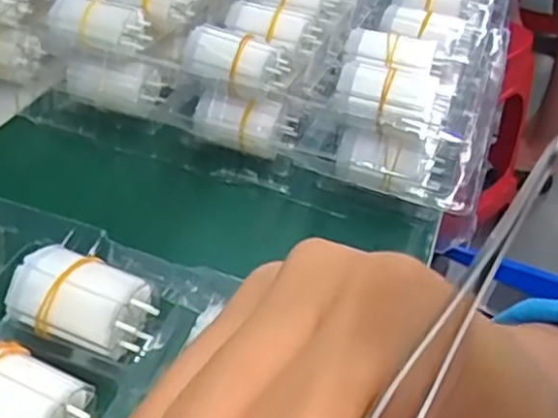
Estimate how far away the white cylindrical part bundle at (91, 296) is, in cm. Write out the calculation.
Edge pixels: (8, 288), (151, 338)
True size ≈ 6.9 cm
Apparent size = √((151 - 8)² + (338 - 288)²) = 151 px
Focal length ≈ 680 px
Distance from the camera = focal length · true size / apparent size = 680 · 6.9 / 151 = 31.1 cm
